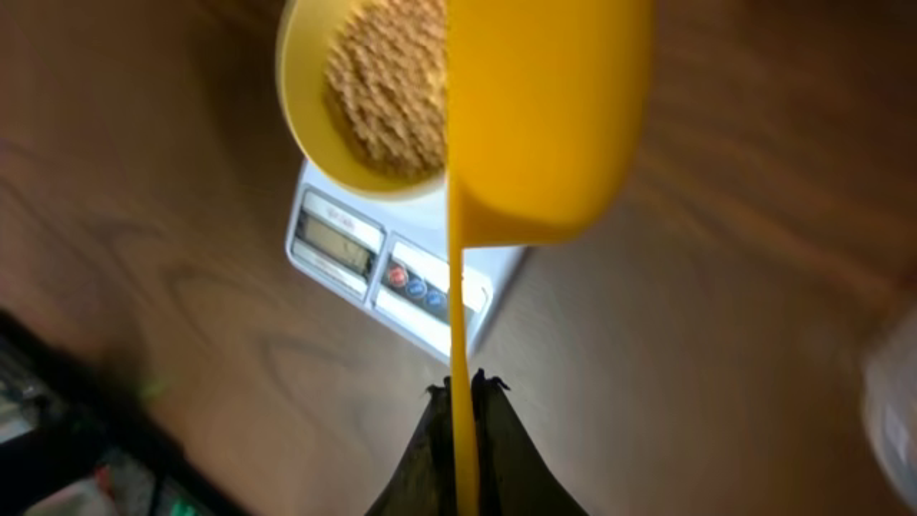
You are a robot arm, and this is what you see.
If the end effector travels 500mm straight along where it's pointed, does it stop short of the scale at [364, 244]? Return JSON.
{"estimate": false}
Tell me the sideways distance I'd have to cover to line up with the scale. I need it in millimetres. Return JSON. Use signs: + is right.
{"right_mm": -59}
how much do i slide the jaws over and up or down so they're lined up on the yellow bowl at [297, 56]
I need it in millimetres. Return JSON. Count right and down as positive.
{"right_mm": -79, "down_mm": -66}
